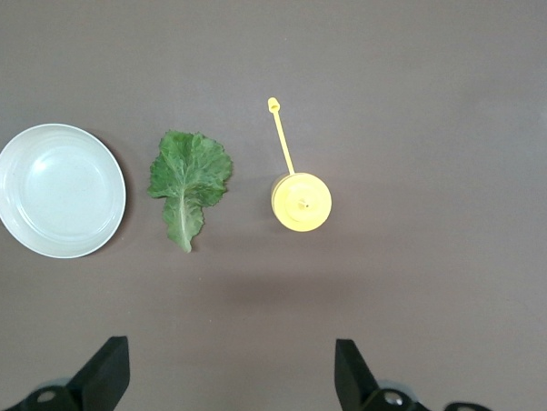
You're trying to reach the green lettuce leaf @ x=193, y=165. Move left or right?
left
vertical offset of the green lettuce leaf @ x=193, y=165 from the tool axis in the tool frame?
up 0.097 meters
remaining gripper advance to the green lettuce leaf @ x=193, y=165?
0.367 meters
